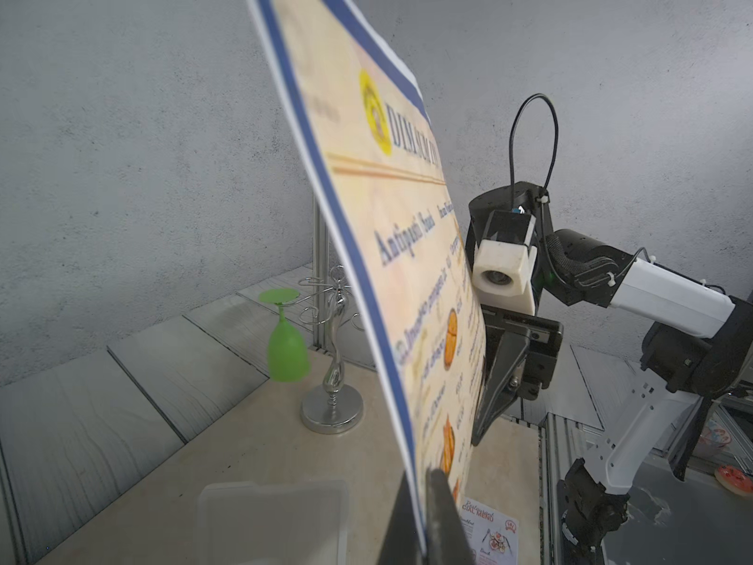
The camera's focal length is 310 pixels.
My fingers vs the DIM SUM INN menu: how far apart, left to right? left 1.4 cm
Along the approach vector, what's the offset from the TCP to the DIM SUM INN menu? ~1.9 cm
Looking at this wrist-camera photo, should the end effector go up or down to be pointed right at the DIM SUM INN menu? up
